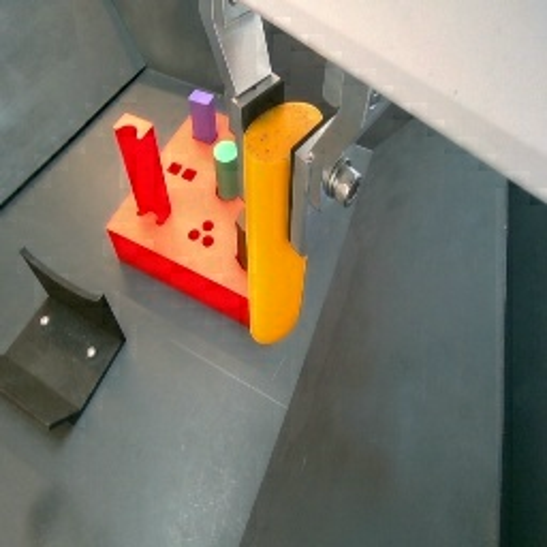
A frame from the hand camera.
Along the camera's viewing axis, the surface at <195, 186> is 46.6 cm out.
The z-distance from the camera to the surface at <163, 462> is 34.7 cm.
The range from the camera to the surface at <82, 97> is 61.0 cm.
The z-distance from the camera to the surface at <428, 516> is 20.6 cm.
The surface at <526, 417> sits 25.5 cm from the camera.
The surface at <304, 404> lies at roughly 34.9 cm from the camera.
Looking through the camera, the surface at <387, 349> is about 30.7 cm away.
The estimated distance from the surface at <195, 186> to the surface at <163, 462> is 26.8 cm.
